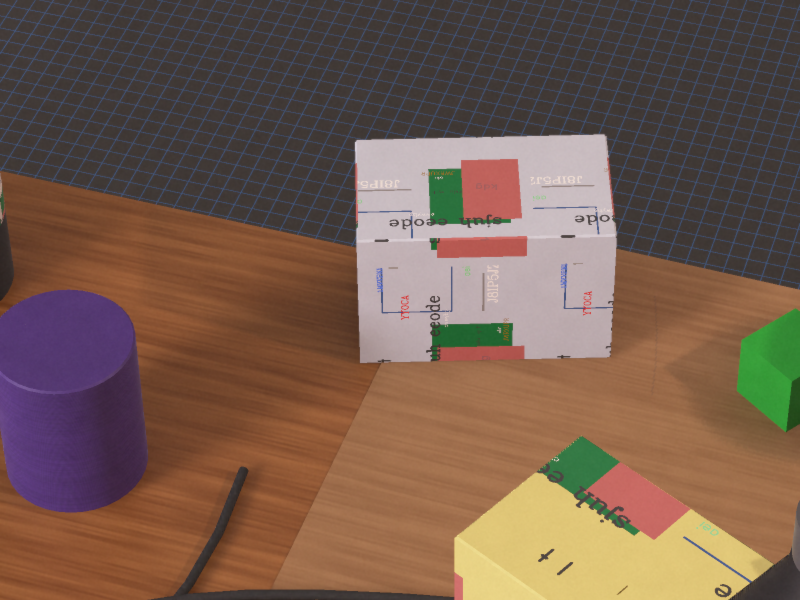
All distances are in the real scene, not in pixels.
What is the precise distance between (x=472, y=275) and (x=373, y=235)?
1.88 inches

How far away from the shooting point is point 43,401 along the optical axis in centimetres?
120.9

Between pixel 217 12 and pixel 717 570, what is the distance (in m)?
1.833

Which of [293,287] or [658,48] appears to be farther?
[658,48]

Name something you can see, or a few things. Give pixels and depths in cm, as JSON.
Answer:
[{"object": "box", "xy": [484, 248], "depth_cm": 126.9}, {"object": "block", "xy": [773, 370], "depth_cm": 127.0}]

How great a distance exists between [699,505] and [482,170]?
17.5 cm

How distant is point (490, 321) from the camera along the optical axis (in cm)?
130.0

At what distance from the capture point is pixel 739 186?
2.621 m

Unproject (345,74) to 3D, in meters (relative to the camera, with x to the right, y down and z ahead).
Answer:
(-0.050, -0.209, 2.738)

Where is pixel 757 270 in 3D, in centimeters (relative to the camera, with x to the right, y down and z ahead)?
(30.7, -2.5, 254.4)

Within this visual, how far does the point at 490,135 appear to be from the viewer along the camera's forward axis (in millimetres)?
2674

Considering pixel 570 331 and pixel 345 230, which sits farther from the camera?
pixel 345 230

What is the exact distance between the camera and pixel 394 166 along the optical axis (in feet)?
4.258

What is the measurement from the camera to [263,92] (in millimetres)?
2721

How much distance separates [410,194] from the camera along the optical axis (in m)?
1.285

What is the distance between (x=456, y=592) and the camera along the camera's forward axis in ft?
3.495

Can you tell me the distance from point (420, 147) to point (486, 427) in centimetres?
12.8

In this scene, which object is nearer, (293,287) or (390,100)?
(293,287)
